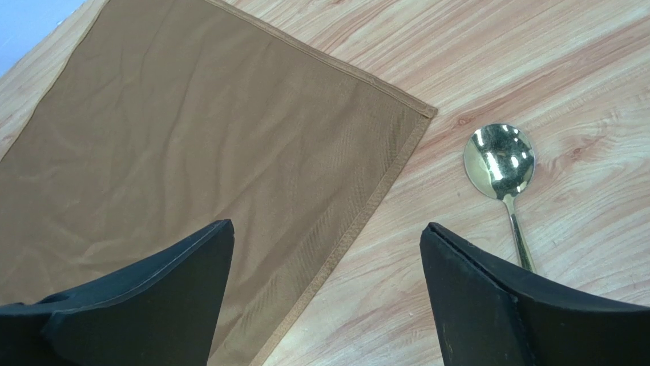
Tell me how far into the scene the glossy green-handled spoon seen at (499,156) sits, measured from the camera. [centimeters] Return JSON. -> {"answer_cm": 23.4}
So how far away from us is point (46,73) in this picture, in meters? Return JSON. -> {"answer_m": 0.514}
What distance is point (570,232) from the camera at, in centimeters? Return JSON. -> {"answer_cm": 21.0}
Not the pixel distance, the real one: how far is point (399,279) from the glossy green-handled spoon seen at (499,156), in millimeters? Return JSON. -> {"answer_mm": 102}
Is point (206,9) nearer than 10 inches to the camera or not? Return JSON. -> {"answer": false}
